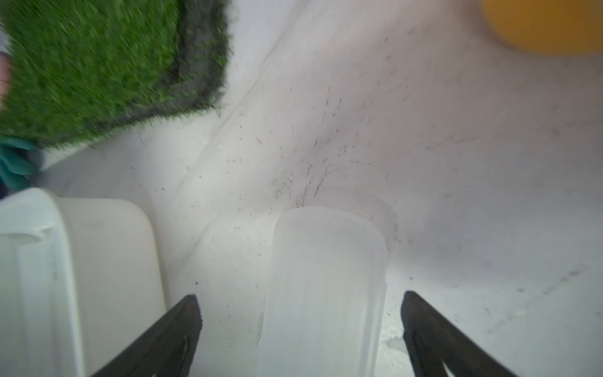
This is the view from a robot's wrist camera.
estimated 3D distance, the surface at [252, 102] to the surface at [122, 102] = 135 mm
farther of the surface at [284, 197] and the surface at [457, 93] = the surface at [284, 197]
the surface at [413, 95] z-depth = 130 mm
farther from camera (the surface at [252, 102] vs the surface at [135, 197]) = the surface at [135, 197]
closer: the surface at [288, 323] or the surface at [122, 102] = the surface at [288, 323]
